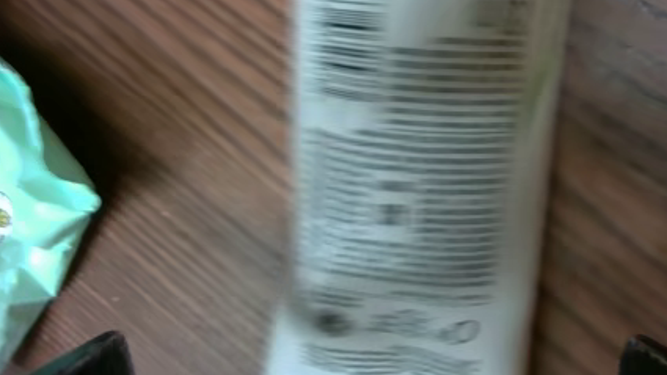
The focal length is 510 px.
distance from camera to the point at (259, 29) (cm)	13.4
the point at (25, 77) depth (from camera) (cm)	16.3
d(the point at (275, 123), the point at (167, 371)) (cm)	9.3
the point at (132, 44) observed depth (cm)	14.8
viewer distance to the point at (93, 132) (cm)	15.9
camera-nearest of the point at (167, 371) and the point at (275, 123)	point at (275, 123)
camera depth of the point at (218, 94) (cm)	14.2
